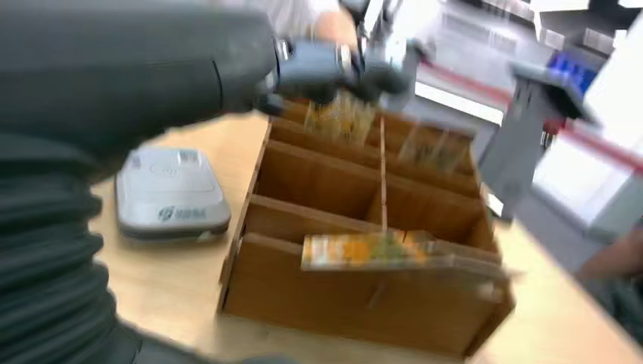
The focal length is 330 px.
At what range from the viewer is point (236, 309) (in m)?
0.213
